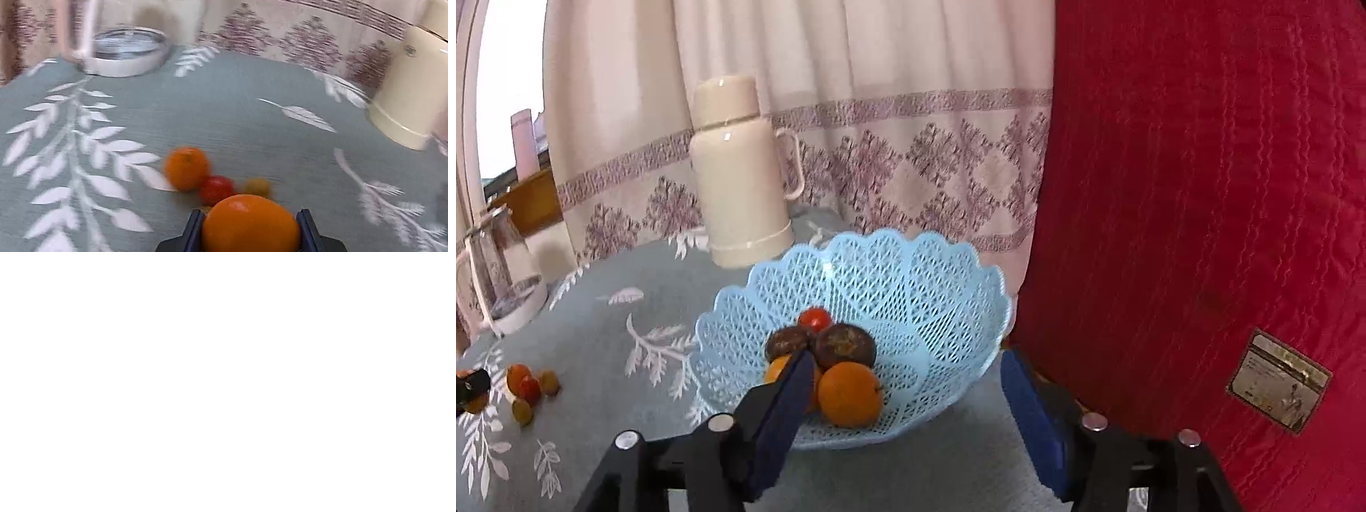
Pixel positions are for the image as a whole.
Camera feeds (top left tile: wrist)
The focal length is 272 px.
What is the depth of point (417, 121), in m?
0.369
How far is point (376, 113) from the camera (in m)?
0.419
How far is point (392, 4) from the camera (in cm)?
50.4
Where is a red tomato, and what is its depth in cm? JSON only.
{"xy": [217, 188], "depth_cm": 20.9}
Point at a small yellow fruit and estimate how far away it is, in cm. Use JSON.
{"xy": [258, 186], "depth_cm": 22.1}
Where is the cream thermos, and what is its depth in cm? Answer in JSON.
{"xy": [419, 76], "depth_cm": 33.9}
